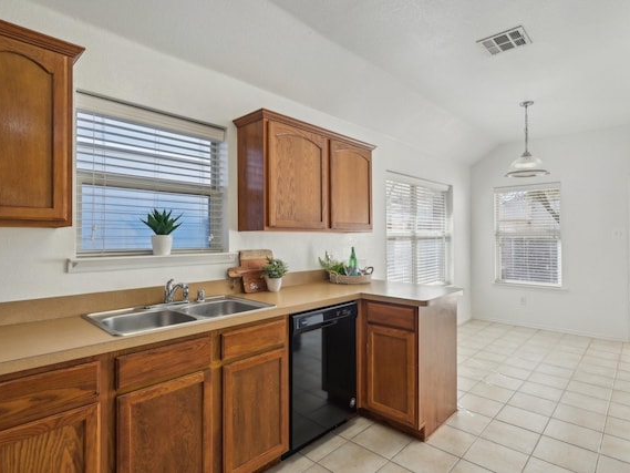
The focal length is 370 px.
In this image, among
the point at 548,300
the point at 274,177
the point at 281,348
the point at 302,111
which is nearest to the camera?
the point at 281,348

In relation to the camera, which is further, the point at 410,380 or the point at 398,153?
the point at 398,153

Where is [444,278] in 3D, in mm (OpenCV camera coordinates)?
(1858, 600, 5157)

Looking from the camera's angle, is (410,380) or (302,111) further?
(302,111)

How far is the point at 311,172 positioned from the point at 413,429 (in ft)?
6.30

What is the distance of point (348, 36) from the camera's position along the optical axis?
8.21ft

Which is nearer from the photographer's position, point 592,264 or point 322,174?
point 322,174

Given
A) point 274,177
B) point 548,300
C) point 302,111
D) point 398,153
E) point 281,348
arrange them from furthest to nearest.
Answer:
point 548,300 → point 398,153 → point 302,111 → point 274,177 → point 281,348

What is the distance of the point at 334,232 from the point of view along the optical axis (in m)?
3.14

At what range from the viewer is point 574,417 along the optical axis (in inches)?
103

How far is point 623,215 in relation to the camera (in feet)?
14.2

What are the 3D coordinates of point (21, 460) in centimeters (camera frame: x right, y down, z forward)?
(-101, 77, 130)

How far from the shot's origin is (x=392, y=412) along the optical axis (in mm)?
2459

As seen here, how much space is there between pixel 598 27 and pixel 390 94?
1554mm

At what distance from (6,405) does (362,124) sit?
129 inches

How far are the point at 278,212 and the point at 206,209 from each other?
0.53 metres

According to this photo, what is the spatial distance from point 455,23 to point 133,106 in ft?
6.88

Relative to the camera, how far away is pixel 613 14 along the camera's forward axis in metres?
2.23

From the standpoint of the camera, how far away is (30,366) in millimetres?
1304

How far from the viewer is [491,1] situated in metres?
2.14

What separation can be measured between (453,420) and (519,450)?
48 centimetres

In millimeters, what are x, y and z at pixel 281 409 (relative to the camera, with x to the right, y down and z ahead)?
(-187, 986, 2100)

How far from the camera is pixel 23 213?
1551mm
